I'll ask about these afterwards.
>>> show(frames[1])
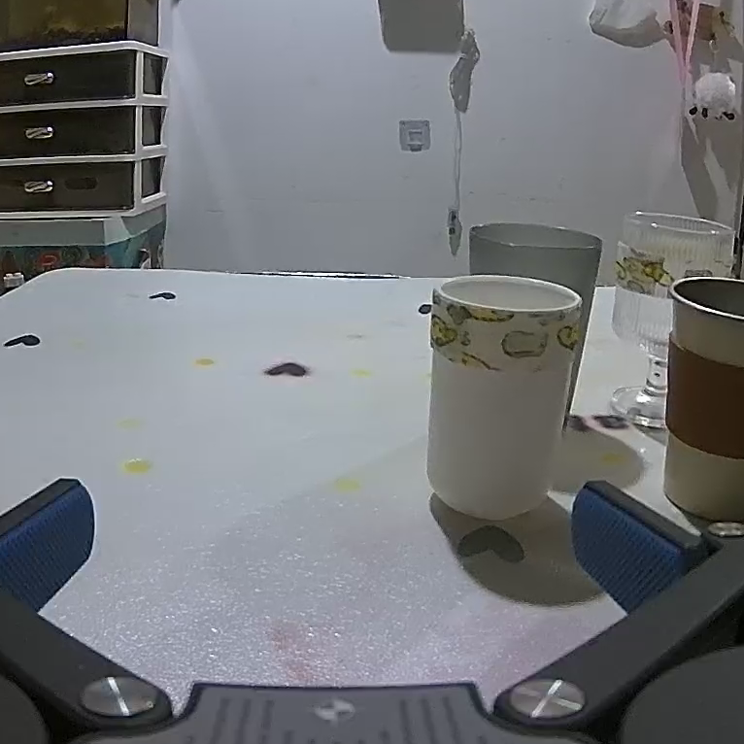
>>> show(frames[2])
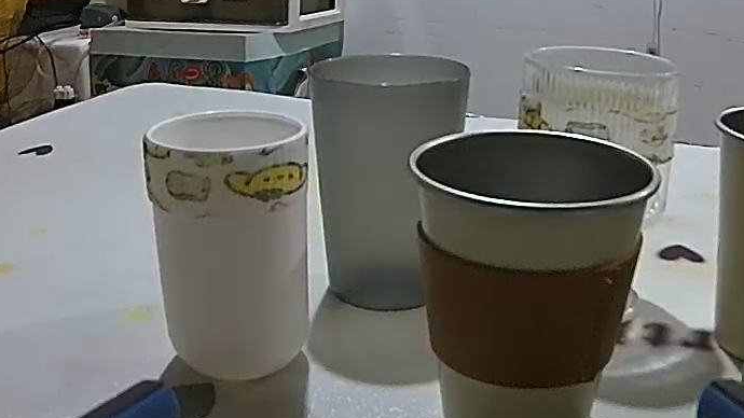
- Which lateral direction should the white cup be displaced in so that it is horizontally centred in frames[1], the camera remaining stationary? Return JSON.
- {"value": "left"}
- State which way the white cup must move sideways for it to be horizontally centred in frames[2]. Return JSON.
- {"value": "right"}
